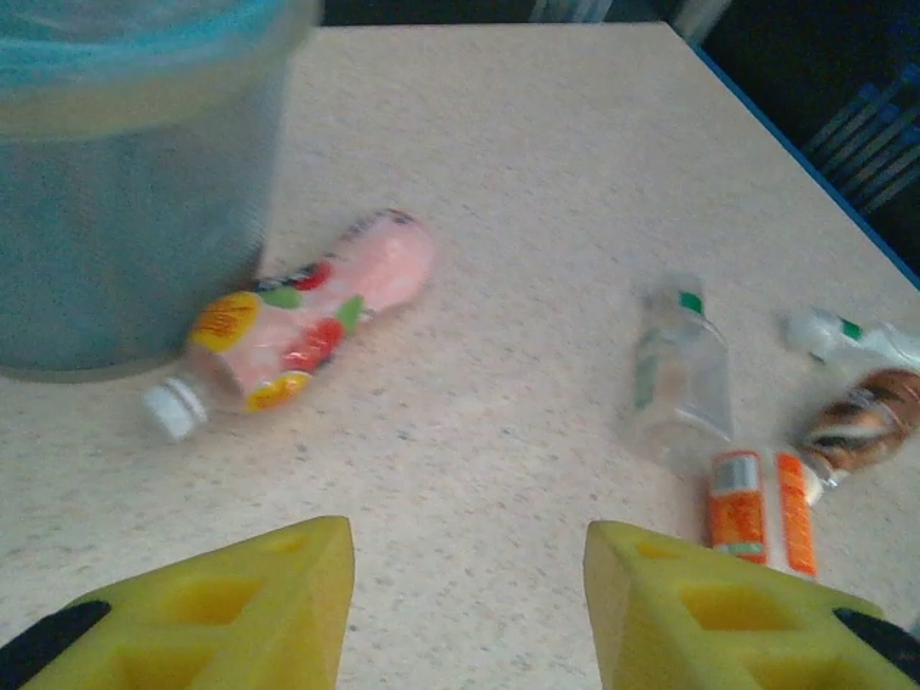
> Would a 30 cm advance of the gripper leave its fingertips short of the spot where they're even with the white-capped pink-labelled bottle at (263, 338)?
nope
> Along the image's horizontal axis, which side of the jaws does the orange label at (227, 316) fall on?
left
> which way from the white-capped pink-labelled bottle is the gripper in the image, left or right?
right
